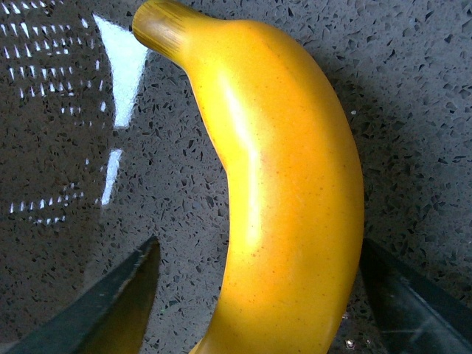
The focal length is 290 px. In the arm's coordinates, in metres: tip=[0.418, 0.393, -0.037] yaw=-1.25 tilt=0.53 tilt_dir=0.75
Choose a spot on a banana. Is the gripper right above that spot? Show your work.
Banana: pixel (277, 127)
Going straight down, the gripper lands at: (259, 246)
Gap right in the picture ≈ 0.008 m
Gap up in the picture ≈ 0.037 m
Picture right, in the arm's axes = (cos(yaw), sin(yaw)) = (cos(-1.25), sin(-1.25)) = (0.315, -0.949)
Picture up, in the arm's axes = (-sin(yaw), cos(yaw)) = (0.949, 0.315)
Move = gap right × picture right + gap up × picture up = 0.008 × (0.315, -0.949) + 0.037 × (0.949, 0.315) = (0.038, 0.004) m
New position = tip + move = (0.418, 0.393) + (0.038, 0.004) = (0.456, 0.397) m
Distance to move = √(0.038² + 0.004²) = 0.038 m
Lined up (within 0.02 m)? 0.038 ≥ 0.02, so no
